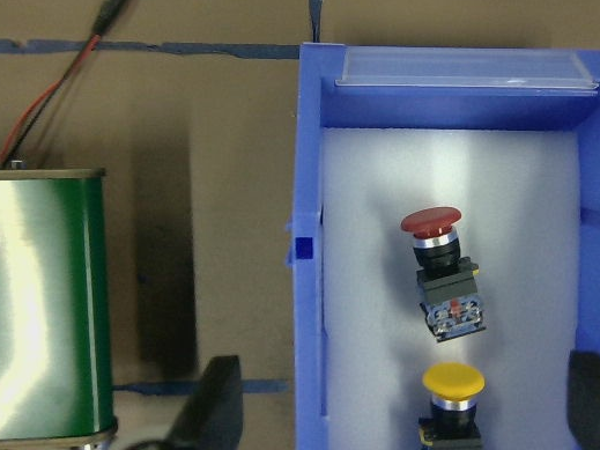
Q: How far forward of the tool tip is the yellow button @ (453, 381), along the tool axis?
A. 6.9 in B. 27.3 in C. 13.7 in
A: A
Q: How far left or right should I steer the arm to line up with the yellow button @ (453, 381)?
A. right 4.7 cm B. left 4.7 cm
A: A
